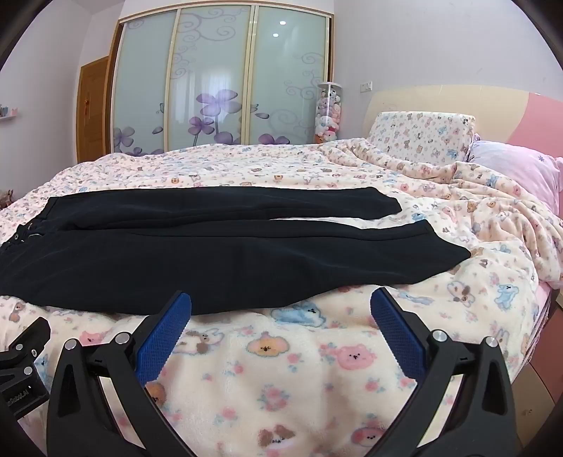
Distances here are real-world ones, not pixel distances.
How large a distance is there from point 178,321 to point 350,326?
136mm

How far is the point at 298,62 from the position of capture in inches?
72.41

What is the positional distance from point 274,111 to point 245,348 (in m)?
2.319

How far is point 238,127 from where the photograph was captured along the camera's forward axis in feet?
6.718

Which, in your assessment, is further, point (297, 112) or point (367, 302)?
point (297, 112)

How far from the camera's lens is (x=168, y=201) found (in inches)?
13.07

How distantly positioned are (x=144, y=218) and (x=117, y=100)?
2465 mm

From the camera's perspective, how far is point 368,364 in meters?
0.122

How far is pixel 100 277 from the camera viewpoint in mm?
182

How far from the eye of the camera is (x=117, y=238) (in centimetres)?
25.7

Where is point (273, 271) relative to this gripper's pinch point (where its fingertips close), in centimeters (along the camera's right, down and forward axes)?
(-0.9, 0.7, 9.1)

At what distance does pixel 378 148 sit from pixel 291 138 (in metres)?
1.372

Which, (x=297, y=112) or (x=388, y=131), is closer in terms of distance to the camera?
(x=388, y=131)

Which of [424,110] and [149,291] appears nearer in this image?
[149,291]

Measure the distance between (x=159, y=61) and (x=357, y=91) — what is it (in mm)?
2046

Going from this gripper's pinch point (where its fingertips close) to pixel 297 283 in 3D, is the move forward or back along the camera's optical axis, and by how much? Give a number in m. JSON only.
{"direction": "forward", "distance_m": 0.079}

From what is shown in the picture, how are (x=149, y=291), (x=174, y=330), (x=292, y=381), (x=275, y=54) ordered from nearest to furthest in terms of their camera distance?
(x=174, y=330), (x=292, y=381), (x=149, y=291), (x=275, y=54)

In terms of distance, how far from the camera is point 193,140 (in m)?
1.996

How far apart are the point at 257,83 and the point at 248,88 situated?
0.098 m

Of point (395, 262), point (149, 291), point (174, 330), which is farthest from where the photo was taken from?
point (395, 262)

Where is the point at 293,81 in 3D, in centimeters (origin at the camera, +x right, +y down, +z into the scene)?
(13.5, -158.4, 193.1)

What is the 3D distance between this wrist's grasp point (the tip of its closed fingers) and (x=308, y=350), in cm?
5.5

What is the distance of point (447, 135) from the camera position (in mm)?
622

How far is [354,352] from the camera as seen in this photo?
0.442ft

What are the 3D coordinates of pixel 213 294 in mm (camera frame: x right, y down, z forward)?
(-64, 61, 192)

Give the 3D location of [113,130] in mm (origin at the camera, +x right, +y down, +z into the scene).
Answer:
(-1885, -1112, 1699)

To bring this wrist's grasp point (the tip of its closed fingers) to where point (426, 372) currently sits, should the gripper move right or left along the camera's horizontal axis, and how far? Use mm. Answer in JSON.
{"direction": "right", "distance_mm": 48}
